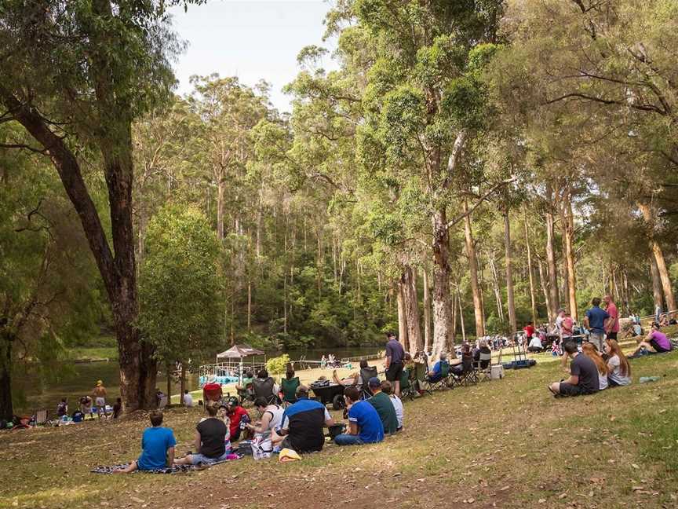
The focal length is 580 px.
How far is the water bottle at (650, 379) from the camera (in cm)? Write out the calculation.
Edges: (639, 380), (660, 378)
Real span ≈ 32.8 cm
Span in pixels = √((660 − 639)² + (380 − 378)²) = 21 px
Distance from the camera = focal length × real span ÷ span in pixels = 580 × 32.8 ÷ 21 = 905.9 cm
